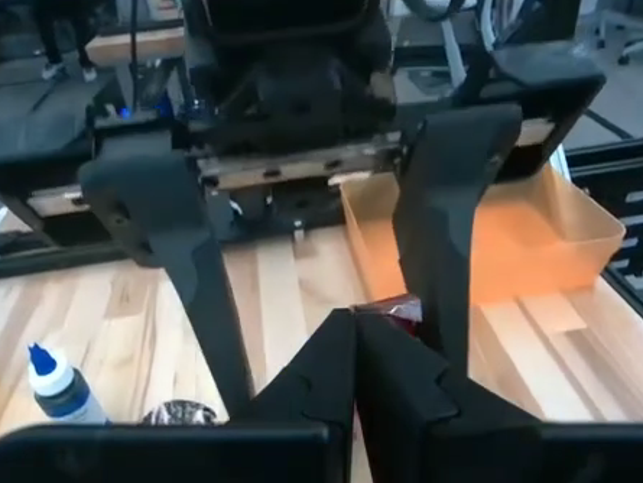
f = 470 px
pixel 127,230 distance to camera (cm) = 13.6
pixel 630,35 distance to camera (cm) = 375.6
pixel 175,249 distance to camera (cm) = 12.3
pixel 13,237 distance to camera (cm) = 62.4
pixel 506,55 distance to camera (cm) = 13.7
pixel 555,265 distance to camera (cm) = 46.0
